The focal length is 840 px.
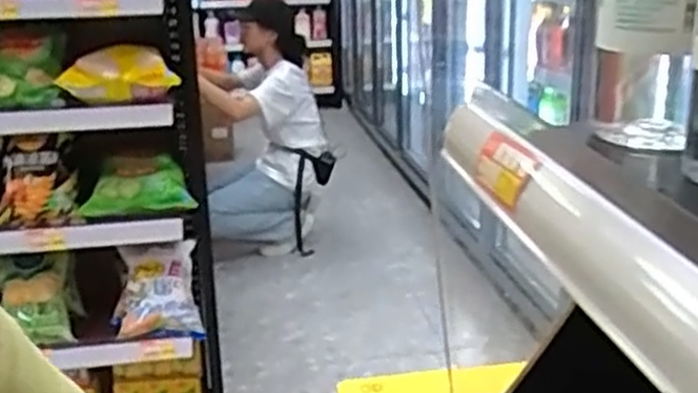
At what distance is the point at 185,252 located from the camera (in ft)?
5.496

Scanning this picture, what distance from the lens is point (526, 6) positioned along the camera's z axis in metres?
2.803

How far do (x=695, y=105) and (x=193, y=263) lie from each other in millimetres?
1406

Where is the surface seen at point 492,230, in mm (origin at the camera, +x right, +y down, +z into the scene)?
(462, 110, 2693)

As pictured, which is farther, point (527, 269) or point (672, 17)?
point (527, 269)

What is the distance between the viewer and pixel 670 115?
42.8cm

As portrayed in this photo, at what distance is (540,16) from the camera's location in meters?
2.715

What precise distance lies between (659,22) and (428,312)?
7.465 ft

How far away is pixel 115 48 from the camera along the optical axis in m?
1.507

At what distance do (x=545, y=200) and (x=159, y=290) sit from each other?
4.638 ft

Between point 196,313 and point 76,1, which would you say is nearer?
point 76,1

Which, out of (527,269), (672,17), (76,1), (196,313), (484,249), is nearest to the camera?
(672,17)

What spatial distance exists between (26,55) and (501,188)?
4.619 feet

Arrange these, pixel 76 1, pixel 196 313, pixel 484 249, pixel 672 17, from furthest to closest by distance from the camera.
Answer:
pixel 484 249 > pixel 196 313 > pixel 76 1 > pixel 672 17

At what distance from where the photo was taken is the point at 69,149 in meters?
1.609

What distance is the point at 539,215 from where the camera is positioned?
12.83 inches

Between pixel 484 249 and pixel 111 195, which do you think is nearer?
pixel 111 195

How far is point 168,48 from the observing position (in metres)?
1.753

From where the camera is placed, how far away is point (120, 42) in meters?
1.546

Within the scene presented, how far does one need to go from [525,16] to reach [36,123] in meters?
1.829

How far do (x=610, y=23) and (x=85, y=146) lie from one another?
1.349 m

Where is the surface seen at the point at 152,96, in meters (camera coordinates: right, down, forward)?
(-0.359, -0.184, 1.527)

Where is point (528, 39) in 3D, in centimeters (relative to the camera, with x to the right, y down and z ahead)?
(59.8, -52.4, 278.8)
